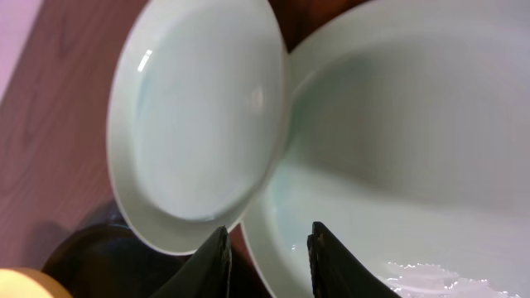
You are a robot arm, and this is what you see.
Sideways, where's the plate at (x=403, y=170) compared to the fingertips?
Right: 2.9 inches.
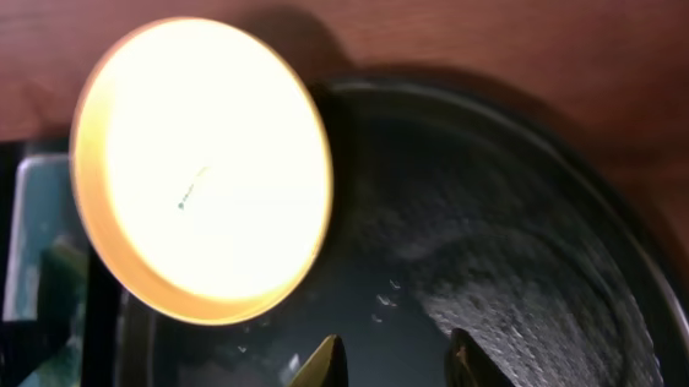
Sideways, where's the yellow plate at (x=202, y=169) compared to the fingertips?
Left: 4.8 inches.
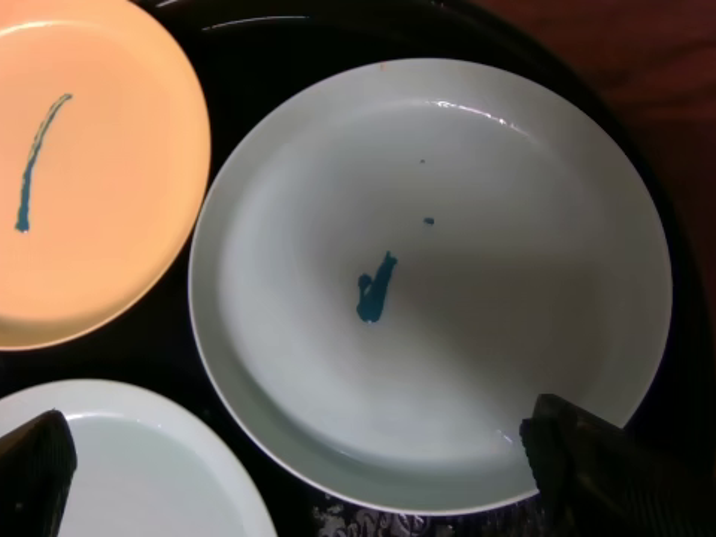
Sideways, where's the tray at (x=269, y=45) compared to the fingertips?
Left: 0.4 inches.
